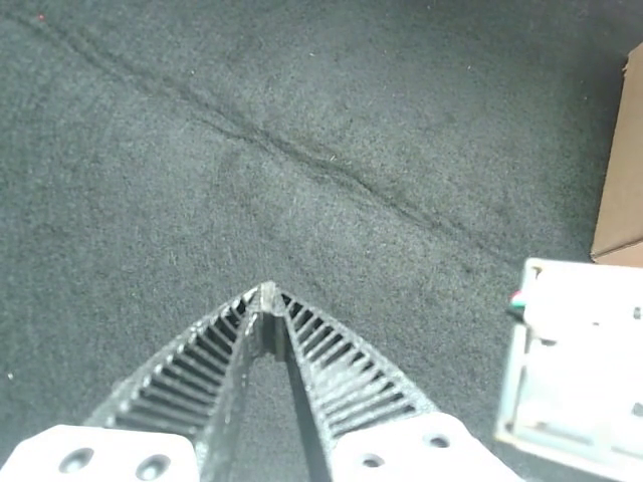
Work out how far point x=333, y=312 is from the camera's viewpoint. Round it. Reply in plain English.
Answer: Point x=333, y=312 sits about 6 inches away.
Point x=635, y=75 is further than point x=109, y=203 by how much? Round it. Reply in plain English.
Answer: Point x=635, y=75 is farther by 3 inches.
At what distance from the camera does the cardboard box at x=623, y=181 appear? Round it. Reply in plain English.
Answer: Its depth is about 8 inches.
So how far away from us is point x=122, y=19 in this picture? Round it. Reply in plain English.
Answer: That's 7 inches.
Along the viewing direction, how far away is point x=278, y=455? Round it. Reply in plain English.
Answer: Its depth is about 5 inches.
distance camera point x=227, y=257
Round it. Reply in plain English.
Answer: 6 inches.
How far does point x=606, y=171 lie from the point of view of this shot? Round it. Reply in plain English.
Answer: Roughly 8 inches from the viewpoint.
